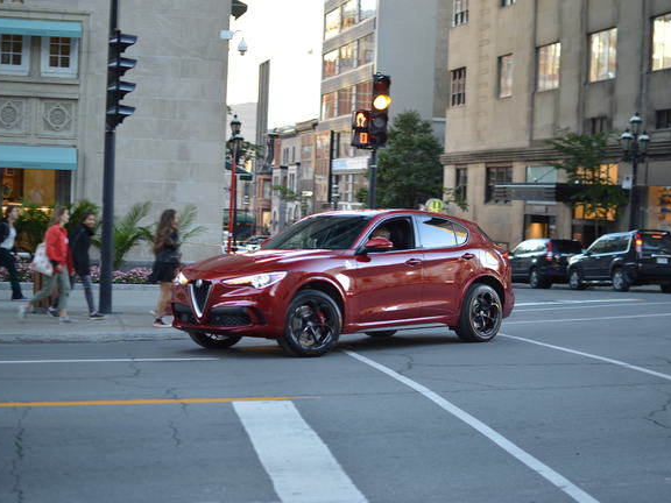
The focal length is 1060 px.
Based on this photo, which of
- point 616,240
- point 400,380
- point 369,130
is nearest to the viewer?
point 400,380

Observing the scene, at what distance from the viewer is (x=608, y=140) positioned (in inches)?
1791

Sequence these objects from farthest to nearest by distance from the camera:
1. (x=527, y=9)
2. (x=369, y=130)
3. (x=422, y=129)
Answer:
1. (x=422, y=129)
2. (x=527, y=9)
3. (x=369, y=130)

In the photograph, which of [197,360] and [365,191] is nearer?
[197,360]

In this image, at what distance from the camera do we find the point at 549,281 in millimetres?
36523

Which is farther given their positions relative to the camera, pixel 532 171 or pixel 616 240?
pixel 532 171

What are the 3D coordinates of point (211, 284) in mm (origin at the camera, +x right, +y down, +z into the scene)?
(-1378, 369, 11830)

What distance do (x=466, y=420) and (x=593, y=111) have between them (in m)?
41.1

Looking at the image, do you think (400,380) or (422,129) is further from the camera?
(422,129)

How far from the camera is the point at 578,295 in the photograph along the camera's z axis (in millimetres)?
28602

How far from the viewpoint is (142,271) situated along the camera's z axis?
23.4m

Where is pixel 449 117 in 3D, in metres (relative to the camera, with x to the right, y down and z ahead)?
(6.51, -7.72, 61.06)

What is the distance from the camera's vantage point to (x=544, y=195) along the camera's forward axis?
46.4 meters

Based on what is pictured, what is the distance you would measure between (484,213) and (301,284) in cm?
4628

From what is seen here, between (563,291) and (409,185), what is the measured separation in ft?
125

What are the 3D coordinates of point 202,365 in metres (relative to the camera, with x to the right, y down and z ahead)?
(-1.43, 1.22, 11.40)

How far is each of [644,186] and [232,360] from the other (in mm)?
34540

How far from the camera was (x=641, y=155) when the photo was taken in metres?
38.7

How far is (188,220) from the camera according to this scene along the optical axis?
81.3 feet

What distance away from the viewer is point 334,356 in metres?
12.3

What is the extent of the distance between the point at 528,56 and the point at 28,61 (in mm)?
31252

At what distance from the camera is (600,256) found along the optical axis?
33272mm

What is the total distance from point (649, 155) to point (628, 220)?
315 cm
